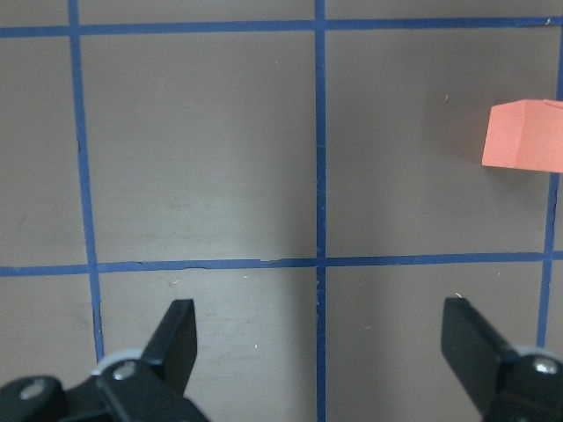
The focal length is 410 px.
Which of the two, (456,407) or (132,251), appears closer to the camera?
(132,251)

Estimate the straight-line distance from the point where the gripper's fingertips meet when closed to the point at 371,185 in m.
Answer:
0.283

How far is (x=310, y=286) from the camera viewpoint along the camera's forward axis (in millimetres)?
440

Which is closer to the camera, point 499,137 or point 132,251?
point 499,137

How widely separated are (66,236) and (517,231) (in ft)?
1.555

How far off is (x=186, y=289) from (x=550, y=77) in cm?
43.1

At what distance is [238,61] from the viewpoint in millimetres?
404

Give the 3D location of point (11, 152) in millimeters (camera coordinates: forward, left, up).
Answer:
(415, 280, 58)

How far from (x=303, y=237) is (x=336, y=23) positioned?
216 mm

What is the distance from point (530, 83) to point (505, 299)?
22.7 centimetres

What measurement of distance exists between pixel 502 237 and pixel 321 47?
273 millimetres

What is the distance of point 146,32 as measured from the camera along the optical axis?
1.308ft

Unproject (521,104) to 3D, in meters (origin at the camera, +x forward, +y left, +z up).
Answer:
(0.362, -0.205, 0.093)

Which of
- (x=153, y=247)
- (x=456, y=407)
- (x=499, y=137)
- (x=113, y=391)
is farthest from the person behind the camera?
(x=456, y=407)

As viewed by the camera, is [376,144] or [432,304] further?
[432,304]

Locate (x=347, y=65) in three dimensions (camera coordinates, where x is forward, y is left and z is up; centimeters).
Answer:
(40.6, -5.8, 14.2)

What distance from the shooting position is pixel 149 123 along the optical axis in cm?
41.2

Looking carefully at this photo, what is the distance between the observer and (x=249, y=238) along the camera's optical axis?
1.416 feet

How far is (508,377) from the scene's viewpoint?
100 millimetres

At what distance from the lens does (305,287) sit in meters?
0.441

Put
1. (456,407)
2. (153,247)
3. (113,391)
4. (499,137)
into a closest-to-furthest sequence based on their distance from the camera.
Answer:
(113,391)
(499,137)
(153,247)
(456,407)

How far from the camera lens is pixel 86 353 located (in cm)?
44.9

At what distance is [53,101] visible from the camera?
0.408 metres

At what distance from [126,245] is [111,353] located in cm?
12.4

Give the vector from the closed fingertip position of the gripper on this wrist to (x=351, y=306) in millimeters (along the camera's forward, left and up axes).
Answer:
(285, -56, -66)

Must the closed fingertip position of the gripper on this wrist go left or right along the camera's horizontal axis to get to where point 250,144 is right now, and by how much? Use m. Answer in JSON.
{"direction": "left", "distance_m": 0.050}

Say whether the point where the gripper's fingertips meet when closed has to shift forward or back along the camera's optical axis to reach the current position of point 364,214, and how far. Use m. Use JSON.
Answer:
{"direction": "forward", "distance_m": 0.270}
